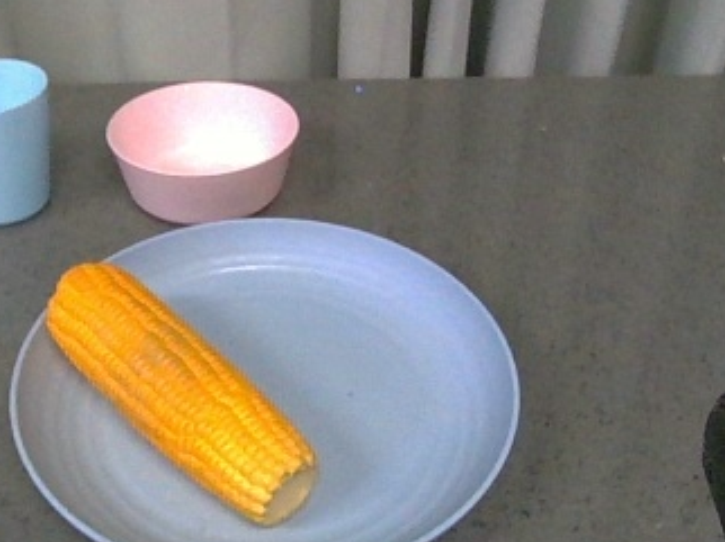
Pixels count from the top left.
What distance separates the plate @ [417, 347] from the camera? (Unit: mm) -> Estimated at 452 mm.
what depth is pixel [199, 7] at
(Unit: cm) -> Its depth is about 65.8 cm.
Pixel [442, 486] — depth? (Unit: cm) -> Roughly 37.8 cm from the viewpoint.
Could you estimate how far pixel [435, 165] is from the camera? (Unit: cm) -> The depth is 62.3 cm.
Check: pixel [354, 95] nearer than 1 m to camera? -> yes
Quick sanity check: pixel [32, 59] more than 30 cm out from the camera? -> yes
